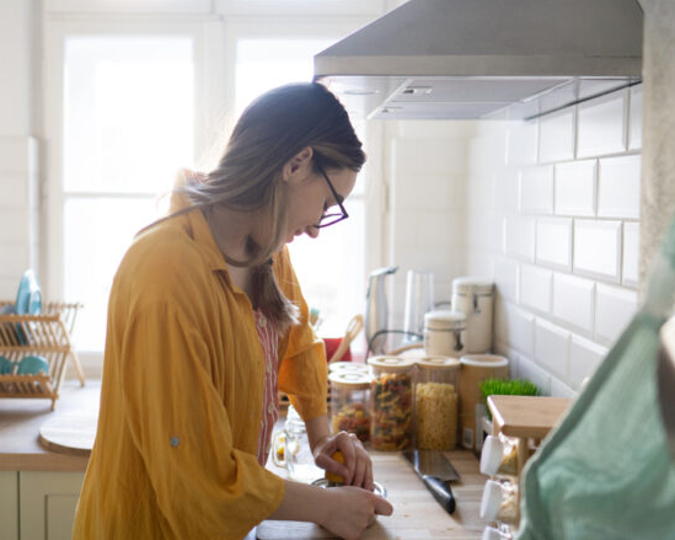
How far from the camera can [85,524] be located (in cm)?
123

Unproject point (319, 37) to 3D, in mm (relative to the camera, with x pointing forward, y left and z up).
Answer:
(2474, 62, 777)

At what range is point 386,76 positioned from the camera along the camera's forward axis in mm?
1155

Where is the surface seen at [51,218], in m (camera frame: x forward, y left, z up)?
(2.47, 0.97, 0.17)

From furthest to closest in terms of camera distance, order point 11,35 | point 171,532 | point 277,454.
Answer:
point 11,35 > point 277,454 > point 171,532

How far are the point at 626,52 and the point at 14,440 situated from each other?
1532 millimetres

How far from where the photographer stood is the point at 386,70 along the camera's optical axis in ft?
3.69

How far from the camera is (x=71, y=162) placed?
2485 millimetres

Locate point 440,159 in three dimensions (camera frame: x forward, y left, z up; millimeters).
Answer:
(2425, -331, 357)

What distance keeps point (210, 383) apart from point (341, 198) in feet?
1.39

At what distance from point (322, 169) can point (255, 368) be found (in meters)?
0.35

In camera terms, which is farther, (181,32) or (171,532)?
(181,32)

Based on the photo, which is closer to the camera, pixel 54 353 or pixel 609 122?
pixel 609 122

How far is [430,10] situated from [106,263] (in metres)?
1.73

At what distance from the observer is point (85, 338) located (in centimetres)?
253

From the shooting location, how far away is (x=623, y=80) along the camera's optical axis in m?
1.17

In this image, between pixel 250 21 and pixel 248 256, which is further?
pixel 250 21

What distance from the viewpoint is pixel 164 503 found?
1.05 meters

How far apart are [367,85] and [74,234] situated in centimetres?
159

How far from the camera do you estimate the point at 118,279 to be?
43.1 inches

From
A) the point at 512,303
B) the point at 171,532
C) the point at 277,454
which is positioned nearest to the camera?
the point at 171,532

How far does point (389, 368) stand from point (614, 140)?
2.35ft

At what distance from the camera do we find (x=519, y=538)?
1.70ft
